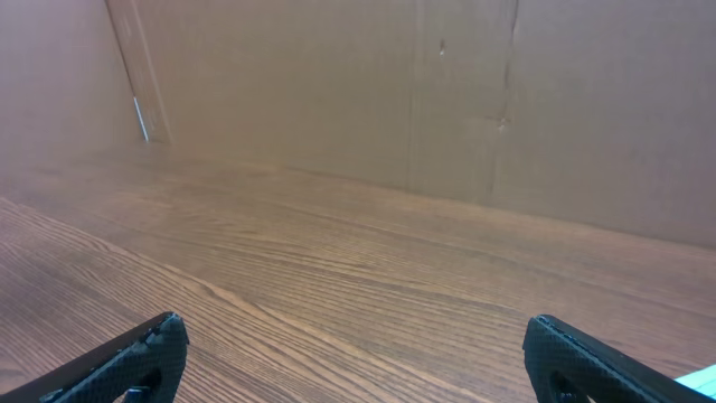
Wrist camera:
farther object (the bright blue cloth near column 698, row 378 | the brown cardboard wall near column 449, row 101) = brown cardboard wall
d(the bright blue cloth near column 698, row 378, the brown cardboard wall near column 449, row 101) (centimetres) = 43.7
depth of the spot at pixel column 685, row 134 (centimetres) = 45.8
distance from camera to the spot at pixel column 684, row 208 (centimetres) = 48.7
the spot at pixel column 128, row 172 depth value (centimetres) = 77.4
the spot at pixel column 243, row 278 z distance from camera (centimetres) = 43.1
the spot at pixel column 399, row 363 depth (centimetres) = 31.8
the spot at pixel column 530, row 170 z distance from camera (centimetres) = 56.2
